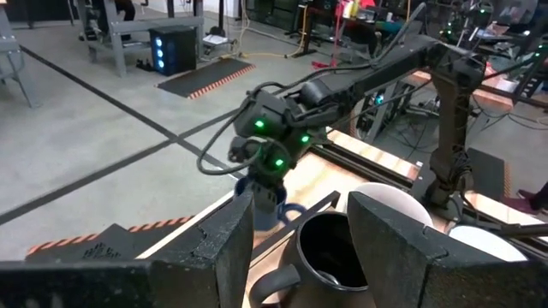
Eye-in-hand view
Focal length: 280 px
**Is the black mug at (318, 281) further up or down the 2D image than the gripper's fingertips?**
The black mug at (318, 281) is further down in the 2D image.

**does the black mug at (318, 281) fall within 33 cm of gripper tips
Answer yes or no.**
Yes.

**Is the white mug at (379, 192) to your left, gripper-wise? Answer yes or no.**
No.

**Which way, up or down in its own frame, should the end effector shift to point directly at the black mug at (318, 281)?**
Shift down.

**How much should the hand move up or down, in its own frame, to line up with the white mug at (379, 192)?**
Move the gripper 4.7 in down.

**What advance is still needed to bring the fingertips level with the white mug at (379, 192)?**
9.5 in ahead.

